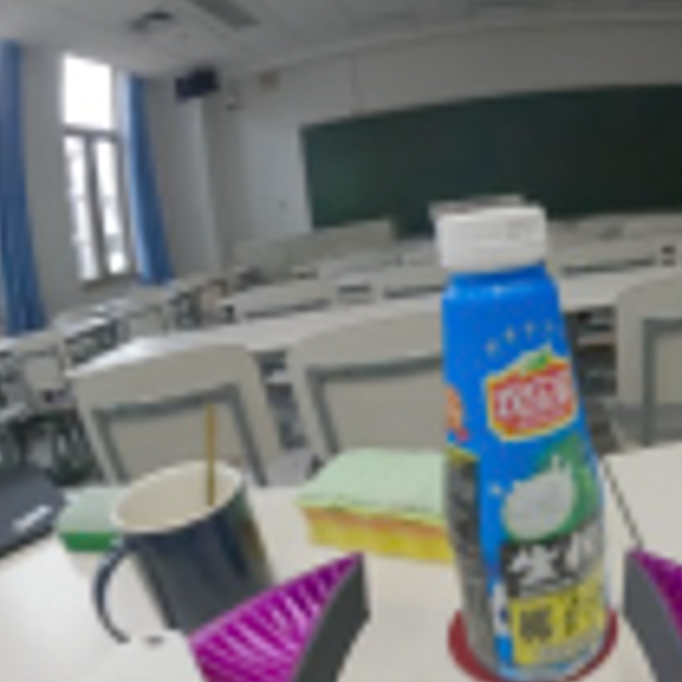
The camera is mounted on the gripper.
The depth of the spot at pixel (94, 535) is 63 centimetres.
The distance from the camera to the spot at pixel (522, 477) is 27 centimetres.
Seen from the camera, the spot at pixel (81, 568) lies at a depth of 62 centimetres.
